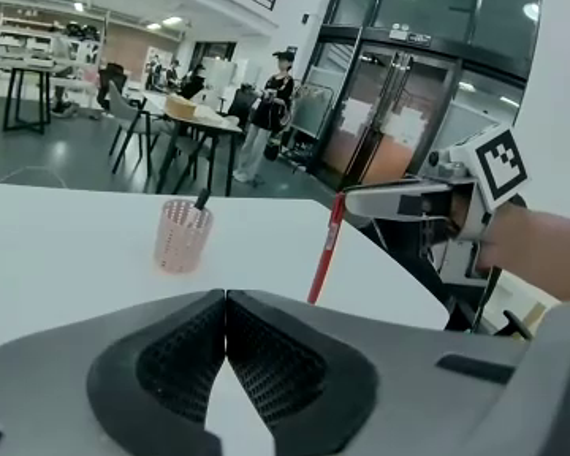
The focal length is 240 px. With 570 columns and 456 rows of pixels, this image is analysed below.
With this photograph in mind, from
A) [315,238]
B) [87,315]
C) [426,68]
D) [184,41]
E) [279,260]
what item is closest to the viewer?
[87,315]

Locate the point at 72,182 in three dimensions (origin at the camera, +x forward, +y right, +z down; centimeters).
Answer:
(137.7, -164.0, -28.1)

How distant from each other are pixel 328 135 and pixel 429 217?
165.38 inches

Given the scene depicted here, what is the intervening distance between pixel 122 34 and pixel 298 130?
453.2 centimetres

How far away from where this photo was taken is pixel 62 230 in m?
0.31

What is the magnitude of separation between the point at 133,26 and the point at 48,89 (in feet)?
11.45

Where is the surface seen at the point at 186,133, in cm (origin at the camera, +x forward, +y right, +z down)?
(199.3, -91.5, -87.7)

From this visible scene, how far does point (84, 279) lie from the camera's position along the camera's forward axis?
28.0 centimetres

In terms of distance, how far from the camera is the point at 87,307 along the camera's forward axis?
254 mm

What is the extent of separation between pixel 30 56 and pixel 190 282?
116.92 inches

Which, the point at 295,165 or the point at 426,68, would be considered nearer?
the point at 426,68

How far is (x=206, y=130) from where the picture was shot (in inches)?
63.93

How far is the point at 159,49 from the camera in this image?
3984 mm

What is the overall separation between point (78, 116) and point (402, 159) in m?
4.88

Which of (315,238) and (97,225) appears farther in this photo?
(315,238)

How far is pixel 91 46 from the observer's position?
89.80 inches

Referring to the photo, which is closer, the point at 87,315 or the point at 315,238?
the point at 87,315

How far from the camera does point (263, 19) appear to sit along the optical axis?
3745mm

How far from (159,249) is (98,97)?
14.269 ft

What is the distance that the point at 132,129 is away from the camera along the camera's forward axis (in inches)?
63.66

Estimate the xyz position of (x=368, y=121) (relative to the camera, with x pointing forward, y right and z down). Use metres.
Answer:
(3.602, 1.387, -1.629)

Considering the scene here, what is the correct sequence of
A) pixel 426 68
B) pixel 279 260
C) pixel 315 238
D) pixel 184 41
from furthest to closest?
pixel 184 41 > pixel 426 68 > pixel 315 238 > pixel 279 260

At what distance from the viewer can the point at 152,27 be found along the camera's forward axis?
3614 millimetres
